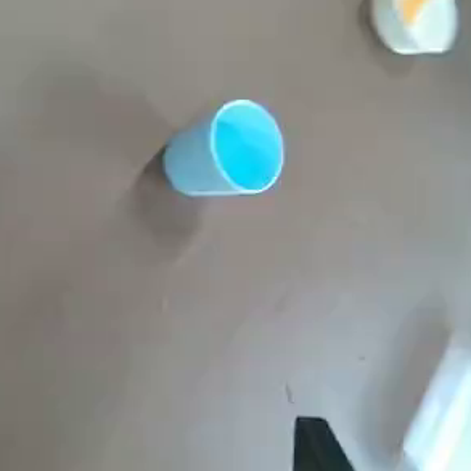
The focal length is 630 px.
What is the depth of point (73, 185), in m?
0.510
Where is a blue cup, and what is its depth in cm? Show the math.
Location: (251, 151)
Opposite edges: (166, 147), (283, 147)
Size in pixels = 283 - 166 = 117 px
Real size ≈ 10.1 cm
Depth = focal length · real size / size in pixels = 630 · 10.1 / 117 = 54.4 cm
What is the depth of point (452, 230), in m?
0.807
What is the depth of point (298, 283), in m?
0.641
